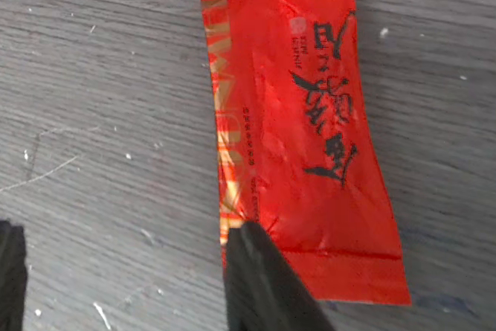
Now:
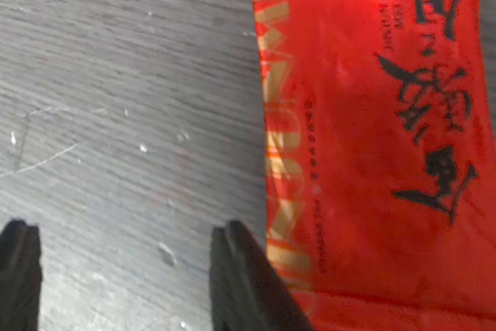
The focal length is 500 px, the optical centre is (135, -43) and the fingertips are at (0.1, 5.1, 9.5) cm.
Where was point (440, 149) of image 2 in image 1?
[334, 136]
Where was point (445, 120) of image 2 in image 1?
[336, 115]
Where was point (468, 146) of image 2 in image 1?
[352, 132]
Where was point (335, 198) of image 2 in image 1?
[265, 178]
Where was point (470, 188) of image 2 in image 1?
[354, 162]
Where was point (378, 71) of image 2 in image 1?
[292, 84]
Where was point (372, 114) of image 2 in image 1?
[289, 114]
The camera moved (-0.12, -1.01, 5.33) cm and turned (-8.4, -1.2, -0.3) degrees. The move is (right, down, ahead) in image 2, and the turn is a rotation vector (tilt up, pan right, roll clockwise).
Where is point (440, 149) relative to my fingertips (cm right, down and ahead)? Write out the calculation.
In image 1: (334, 136)
Lens distortion: small
With the camera's turn undone = (334, 136) rotated by (8.4, 1.2, 0.3) degrees = (337, 59)
Parallax in x = 337 − 440 = -103 px
Pixels from centre = 337 − 135 = 202 px
Depth = (focal length × move right − pixels from centre × move ahead) ÷ parallax = (500 × (-0.12) − 202 × 5.33) ÷ (-103) = (-60 − 1076.66) ÷ (-103) = -1136.66 ÷ (-103) = 11.0 cm
Right of the camera ≈ 6.7 cm
Down from the camera ≈ 4.0 cm
From the fingertips = (right, down, depth) − fingertips = (6.7, 4.0, 11.0) − (0.1, 5.1, 9.5) = (6.6, -1.1, 1.5) cm
Is that point where the fingertips would close? no
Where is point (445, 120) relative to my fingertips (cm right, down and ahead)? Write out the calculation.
In image 1: (336, 115)
Lens distortion: small
With the camera's turn undone = (336, 115) rotated by (8.4, 1.2, 0.3) degrees = (340, 39)
Parallax in x = 340 − 445 = -105 px
Pixels from centre = 340 − 135 = 205 px
Depth = (focal length × move right − pixels from centre × move ahead) ÷ parallax = (500 × (-0.12) − 205 × 5.33) ÷ (-105) = (-60 − 1092.65) ÷ (-105) = -1152.65 ÷ (-105) = 11.0 cm
Right of the camera ≈ 6.8 cm
Down from the camera ≈ 3.4 cm
From the fingertips = (right, down, depth) − fingertips = (6.8, 3.4, 11.0) − (0.1, 5.1, 9.5) = (6.7, -1.7, 1.5) cm
Is that point where the fingertips would close? no
